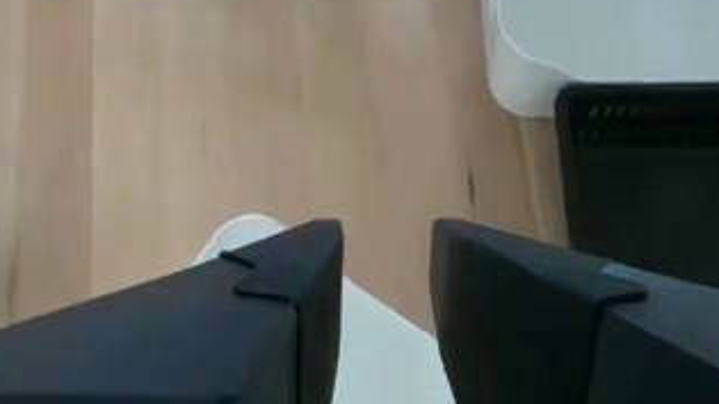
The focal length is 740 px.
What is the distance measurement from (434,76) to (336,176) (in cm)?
9.7

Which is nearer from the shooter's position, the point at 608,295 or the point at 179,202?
the point at 608,295

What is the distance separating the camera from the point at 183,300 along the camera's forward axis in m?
0.066

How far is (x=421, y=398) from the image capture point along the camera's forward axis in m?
0.409

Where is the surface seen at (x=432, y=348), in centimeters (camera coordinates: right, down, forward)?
(3.8, 7.7, 40.8)

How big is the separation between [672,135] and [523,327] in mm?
404

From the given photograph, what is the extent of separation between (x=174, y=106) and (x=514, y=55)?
0.234 m

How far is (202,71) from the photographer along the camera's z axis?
0.495 meters

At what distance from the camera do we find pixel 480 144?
47.9 centimetres

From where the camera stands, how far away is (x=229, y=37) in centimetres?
50.4

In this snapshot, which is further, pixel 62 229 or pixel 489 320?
pixel 62 229

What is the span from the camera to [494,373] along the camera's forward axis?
8.3 cm

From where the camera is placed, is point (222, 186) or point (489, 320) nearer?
point (489, 320)

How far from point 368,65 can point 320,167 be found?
0.081 meters

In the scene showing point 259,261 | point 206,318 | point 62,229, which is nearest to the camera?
point 206,318

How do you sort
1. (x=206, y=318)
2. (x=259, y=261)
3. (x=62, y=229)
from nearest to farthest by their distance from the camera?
1. (x=206, y=318)
2. (x=259, y=261)
3. (x=62, y=229)

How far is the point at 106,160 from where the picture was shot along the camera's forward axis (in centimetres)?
47.4

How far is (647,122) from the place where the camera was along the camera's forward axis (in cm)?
42.4

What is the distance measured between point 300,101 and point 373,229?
10.0cm

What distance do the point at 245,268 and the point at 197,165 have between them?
16.00 inches

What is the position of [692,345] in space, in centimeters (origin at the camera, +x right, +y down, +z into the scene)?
(2.3, 1.0, 5.4)

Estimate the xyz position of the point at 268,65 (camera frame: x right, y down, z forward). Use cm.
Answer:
(-6.3, -9.4, 49.7)

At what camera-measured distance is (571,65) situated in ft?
1.560
